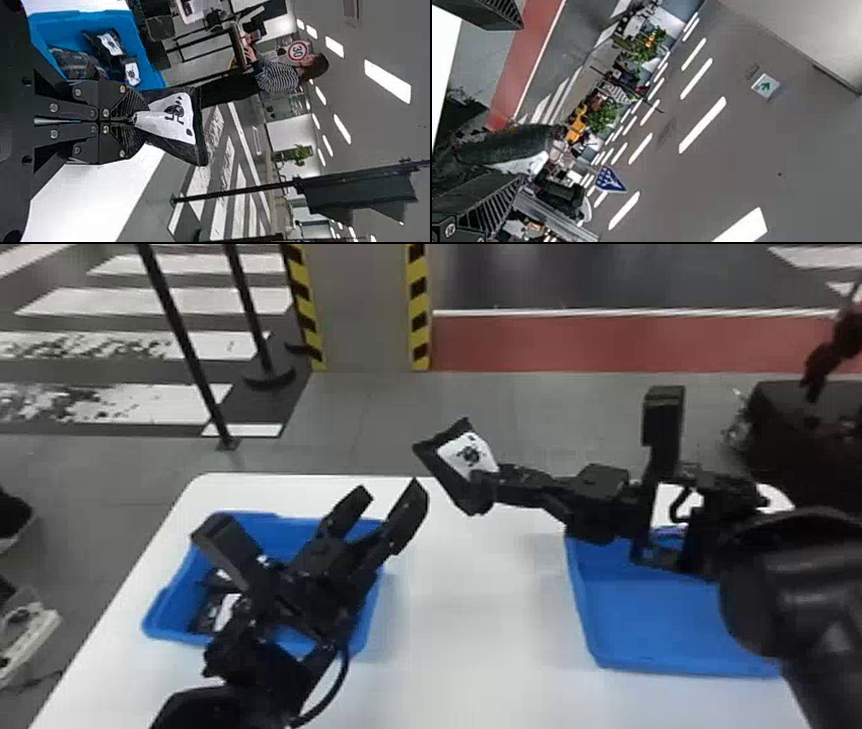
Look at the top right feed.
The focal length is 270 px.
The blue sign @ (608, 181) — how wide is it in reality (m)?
It measures about 0.35 metres.
